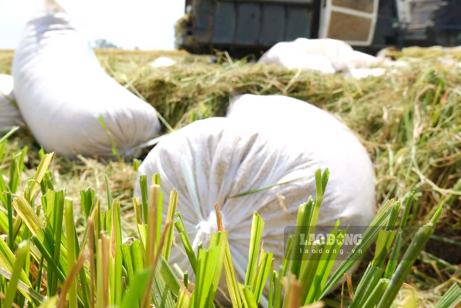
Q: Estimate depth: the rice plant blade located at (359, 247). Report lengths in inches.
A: 20.6 inches
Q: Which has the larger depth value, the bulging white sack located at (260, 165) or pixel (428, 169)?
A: pixel (428, 169)
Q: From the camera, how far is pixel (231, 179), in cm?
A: 92.9 centimeters
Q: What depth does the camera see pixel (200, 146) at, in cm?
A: 97.7 centimeters
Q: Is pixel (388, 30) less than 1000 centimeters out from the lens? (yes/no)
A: yes
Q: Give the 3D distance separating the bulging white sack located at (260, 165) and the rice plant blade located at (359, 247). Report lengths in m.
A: 0.420 meters
